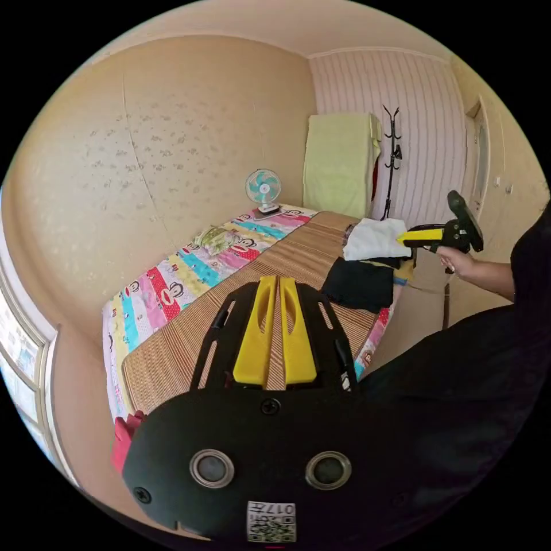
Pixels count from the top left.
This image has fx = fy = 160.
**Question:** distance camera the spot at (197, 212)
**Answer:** ~1.26 m

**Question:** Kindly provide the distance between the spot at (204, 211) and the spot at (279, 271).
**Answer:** ~0.98 m

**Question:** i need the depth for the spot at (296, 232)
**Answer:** ~1.21 m

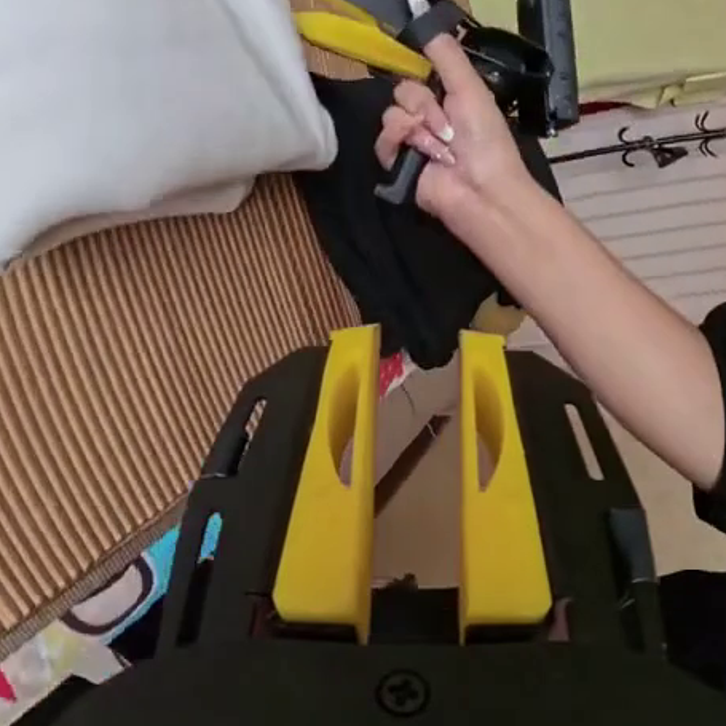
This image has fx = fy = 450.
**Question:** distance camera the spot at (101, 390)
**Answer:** ~0.22 m

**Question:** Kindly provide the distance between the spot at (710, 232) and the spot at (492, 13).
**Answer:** ~1.45 m

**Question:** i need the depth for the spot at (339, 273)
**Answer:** ~0.40 m

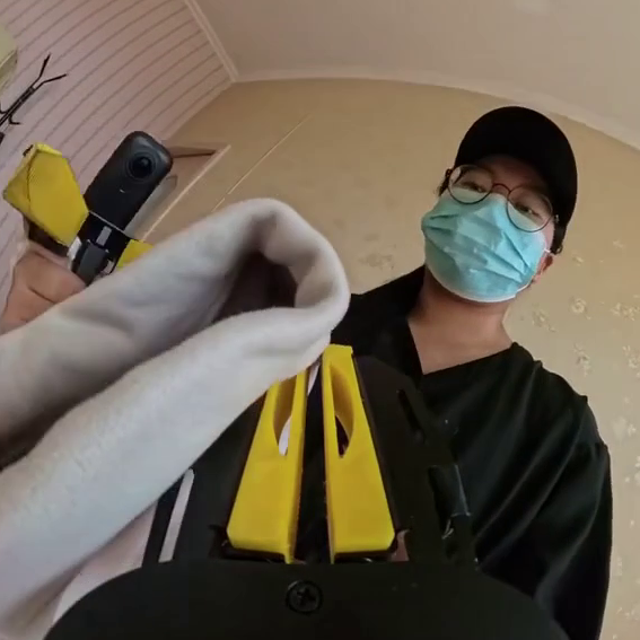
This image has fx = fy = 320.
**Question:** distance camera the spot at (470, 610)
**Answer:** ~0.04 m

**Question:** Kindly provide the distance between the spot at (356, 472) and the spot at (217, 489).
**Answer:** ~0.03 m

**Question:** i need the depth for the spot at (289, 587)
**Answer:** ~0.04 m

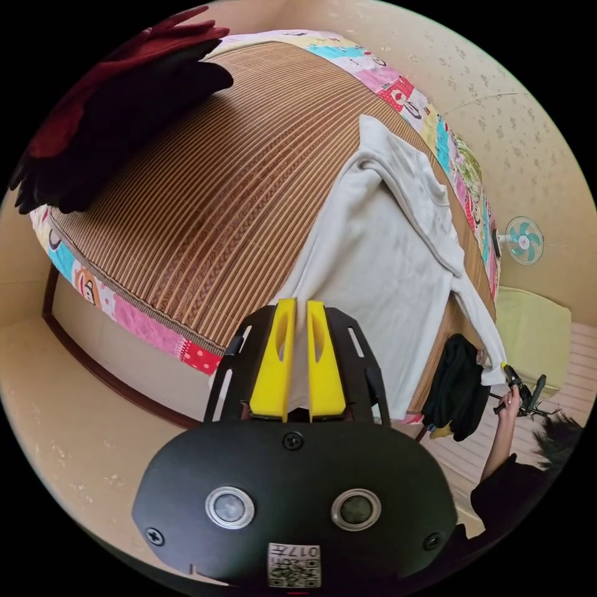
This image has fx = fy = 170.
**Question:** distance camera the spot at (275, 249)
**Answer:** ~0.21 m

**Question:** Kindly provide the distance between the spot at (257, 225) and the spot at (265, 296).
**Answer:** ~0.09 m

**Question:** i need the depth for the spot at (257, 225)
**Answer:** ~0.20 m

